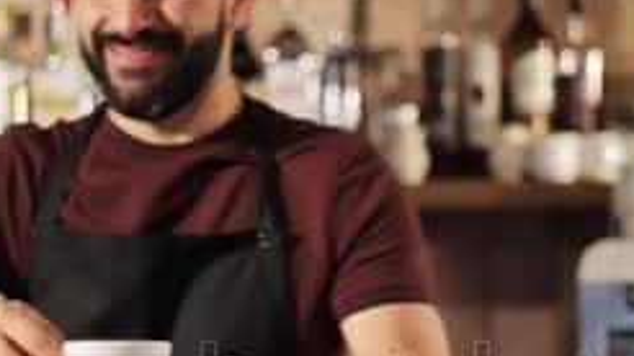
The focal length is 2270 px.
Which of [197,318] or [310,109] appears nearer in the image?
[197,318]

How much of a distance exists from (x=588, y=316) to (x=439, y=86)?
710 mm

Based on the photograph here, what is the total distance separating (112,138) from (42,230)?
0.41 ft

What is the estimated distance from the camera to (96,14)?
2.35 m

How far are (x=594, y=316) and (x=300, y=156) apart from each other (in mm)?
1049

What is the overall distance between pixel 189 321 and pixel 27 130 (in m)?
0.29

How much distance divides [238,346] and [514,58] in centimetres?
168

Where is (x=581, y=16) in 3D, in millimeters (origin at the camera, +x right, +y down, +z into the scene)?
(471, -287, 4029)

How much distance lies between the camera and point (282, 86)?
3868mm

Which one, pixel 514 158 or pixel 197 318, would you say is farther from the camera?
pixel 514 158

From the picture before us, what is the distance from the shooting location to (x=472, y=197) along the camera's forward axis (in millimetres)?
3742

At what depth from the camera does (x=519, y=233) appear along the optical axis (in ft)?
13.4

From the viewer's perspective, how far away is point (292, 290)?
242cm

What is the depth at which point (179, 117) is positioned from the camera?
246cm

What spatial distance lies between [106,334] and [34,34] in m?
1.82

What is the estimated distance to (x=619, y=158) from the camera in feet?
12.5

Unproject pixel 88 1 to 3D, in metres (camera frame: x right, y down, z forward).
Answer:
(-0.24, -0.18, 2.37)

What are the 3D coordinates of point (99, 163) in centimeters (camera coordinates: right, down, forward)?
(-24, -2, 248)

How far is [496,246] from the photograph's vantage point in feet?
13.4

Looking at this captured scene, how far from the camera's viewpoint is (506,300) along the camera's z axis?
4075mm

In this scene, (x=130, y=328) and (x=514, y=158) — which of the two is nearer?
(x=130, y=328)
